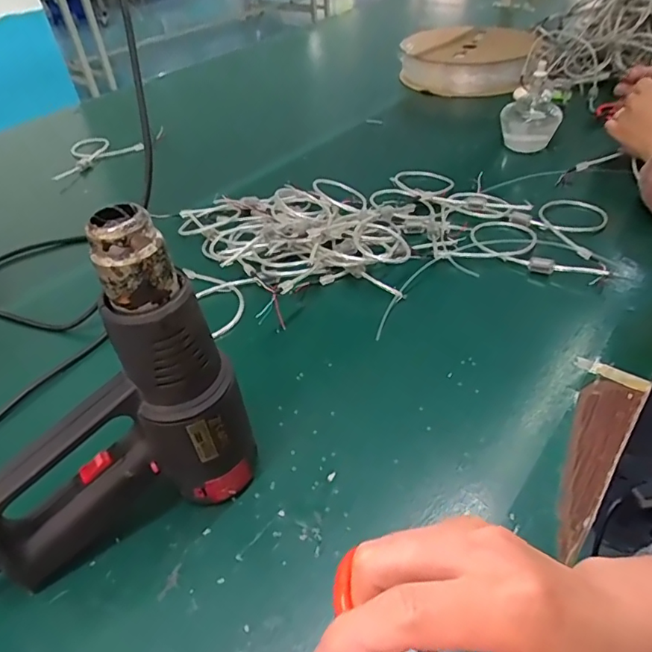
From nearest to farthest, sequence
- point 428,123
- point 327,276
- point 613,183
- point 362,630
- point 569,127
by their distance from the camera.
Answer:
point 362,630, point 327,276, point 613,183, point 569,127, point 428,123

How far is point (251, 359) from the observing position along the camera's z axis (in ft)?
1.571

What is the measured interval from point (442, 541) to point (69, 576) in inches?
11.52

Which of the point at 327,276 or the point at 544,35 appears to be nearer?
the point at 327,276

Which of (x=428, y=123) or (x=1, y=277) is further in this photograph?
(x=428, y=123)

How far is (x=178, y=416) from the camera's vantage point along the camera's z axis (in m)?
0.309

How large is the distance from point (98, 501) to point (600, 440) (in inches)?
15.00

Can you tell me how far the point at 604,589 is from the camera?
0.639 ft

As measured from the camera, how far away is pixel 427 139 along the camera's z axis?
1093 millimetres

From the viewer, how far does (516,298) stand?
54.1cm

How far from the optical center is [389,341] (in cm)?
49.1

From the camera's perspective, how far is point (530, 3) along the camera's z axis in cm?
167.9

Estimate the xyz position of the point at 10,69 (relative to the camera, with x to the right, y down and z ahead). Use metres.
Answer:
(-0.989, -0.804, 1.543)

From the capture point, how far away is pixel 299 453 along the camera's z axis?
1.329 feet

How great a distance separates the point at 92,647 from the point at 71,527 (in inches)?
2.91

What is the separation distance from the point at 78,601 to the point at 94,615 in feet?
0.053

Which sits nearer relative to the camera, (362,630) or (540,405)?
(362,630)

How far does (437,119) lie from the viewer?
1.039 metres

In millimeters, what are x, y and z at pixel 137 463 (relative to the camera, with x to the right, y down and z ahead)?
(-127, 93, 333)

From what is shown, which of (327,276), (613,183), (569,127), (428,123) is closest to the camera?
(327,276)

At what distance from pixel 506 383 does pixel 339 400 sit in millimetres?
152

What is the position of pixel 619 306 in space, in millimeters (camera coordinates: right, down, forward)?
(377, -24, 634)

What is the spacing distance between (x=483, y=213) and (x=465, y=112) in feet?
1.585
